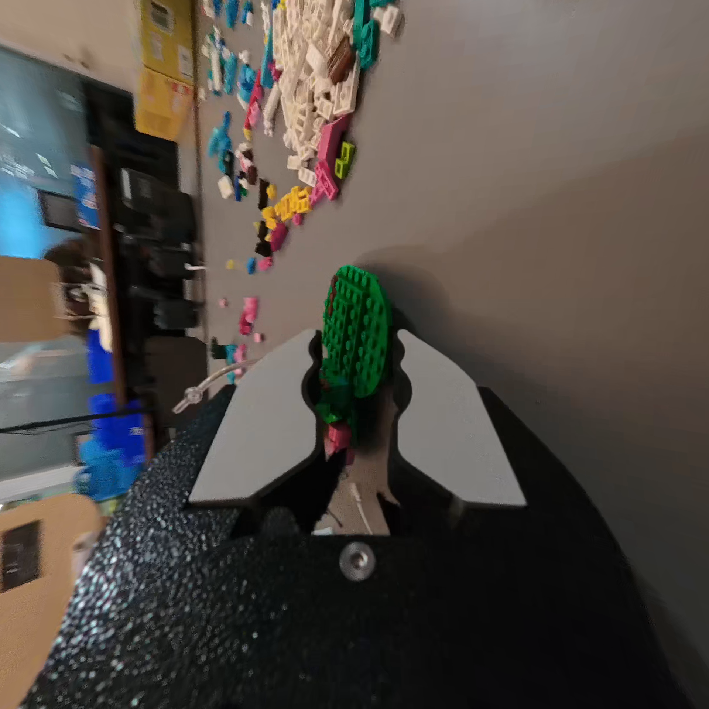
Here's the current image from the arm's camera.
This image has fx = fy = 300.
Operator: Camera-wise, point (87, 119) or point (335, 402), which is closer?
Robot: Point (335, 402).
Operator: How far away from the viewer does point (562, 527) sit? [m]
Robot: Roughly 0.06 m.
Operator: does point (553, 405) sit further than 0.07 m away from the lens
True or false?
Robot: True.
Operator: Point (634, 264) is how far from the camera? [m]
Robot: Roughly 0.08 m.
Operator: When you look at this photo, can you tell me which of the two, point (286, 468) or point (428, 393), is positioned farther away from the camera that took it?
Robot: Point (428, 393).
Operator: What's the distance between point (428, 393) and point (562, 527)? [m]
Robot: Roughly 0.04 m.
